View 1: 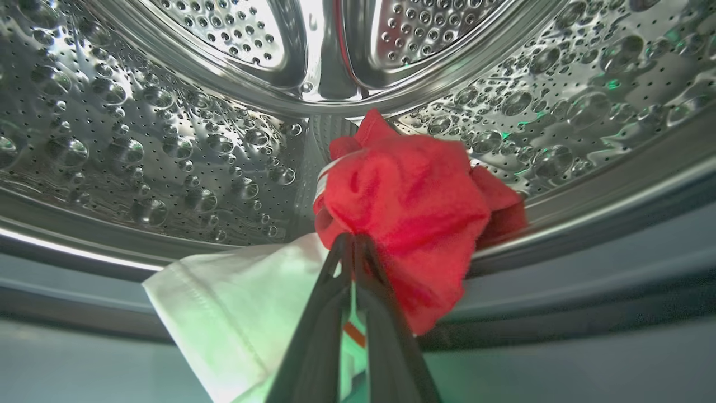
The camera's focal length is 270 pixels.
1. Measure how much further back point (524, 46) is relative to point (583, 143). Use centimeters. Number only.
5
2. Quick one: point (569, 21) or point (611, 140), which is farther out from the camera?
point (569, 21)
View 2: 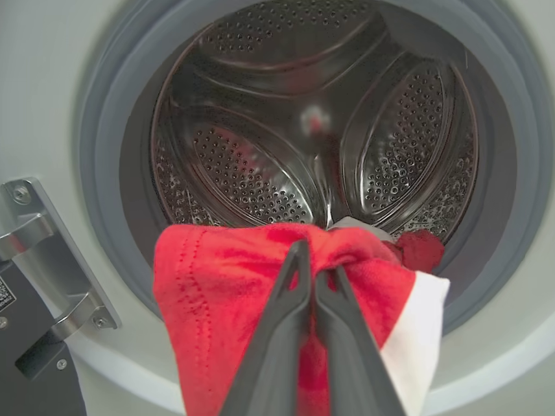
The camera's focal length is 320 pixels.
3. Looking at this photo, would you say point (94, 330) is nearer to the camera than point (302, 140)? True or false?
true
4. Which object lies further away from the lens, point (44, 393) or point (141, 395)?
point (141, 395)
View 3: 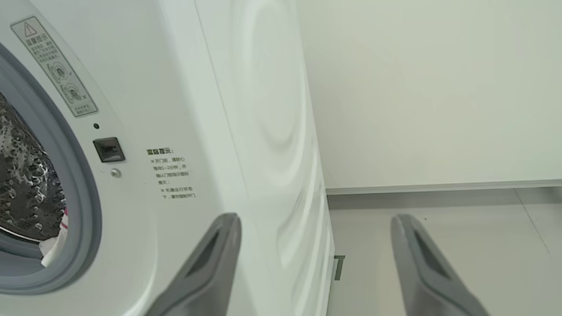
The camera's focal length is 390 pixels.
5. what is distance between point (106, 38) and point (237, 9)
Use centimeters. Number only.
14
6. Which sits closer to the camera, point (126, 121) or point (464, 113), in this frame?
point (126, 121)
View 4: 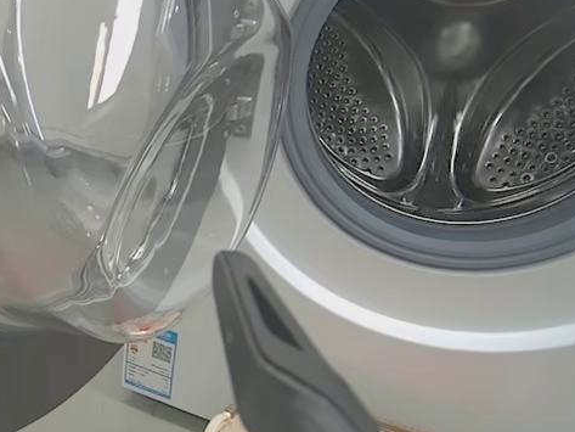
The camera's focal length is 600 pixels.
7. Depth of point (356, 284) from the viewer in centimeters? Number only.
62
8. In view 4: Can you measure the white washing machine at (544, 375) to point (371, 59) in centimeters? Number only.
33
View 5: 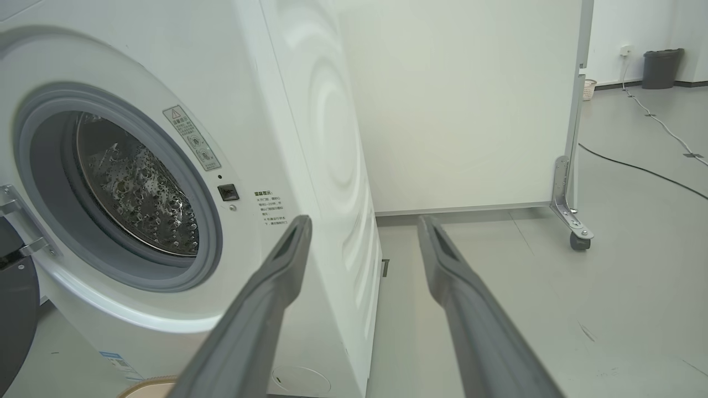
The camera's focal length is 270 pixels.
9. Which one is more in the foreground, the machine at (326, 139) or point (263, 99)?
point (263, 99)
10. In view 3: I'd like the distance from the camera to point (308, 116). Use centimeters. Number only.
68
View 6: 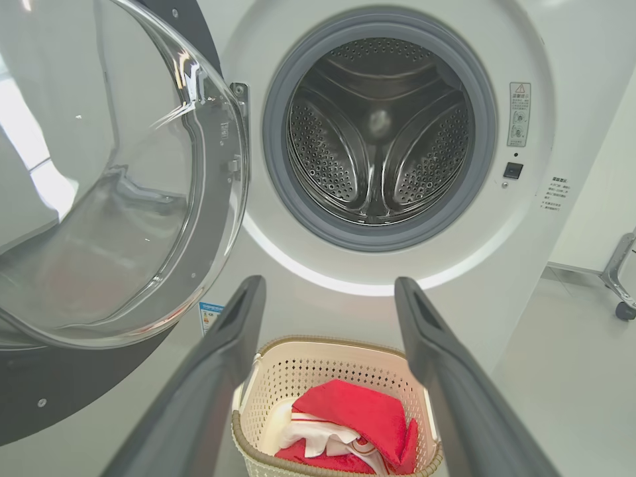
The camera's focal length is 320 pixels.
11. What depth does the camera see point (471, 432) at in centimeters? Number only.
6
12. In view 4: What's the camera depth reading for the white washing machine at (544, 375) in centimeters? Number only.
63
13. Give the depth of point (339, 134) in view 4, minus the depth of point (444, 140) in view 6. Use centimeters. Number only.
-11
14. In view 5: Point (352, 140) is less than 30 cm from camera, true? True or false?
false
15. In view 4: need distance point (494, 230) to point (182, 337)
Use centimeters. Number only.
31
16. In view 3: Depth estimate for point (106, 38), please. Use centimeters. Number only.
28
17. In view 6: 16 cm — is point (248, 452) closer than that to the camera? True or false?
false
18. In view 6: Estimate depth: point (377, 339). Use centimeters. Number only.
57
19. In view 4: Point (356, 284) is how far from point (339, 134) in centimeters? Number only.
15
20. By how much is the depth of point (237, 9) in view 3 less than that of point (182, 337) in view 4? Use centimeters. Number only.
26
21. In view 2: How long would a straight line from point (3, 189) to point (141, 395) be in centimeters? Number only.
20
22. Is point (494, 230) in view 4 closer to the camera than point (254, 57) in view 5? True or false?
false
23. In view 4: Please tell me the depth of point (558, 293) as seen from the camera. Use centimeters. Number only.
60
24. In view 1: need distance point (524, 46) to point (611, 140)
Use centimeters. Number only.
14
